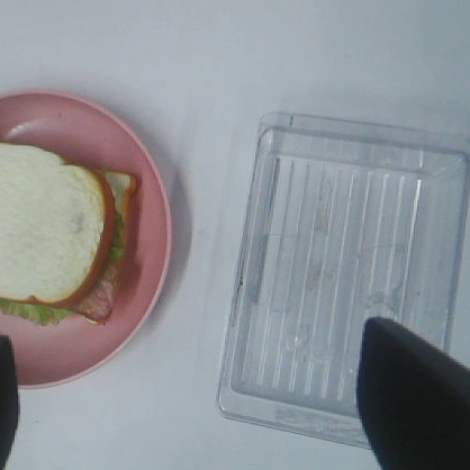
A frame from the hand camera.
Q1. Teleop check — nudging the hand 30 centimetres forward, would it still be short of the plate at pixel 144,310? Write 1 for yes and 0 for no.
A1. 0

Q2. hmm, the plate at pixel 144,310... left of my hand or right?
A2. Left.

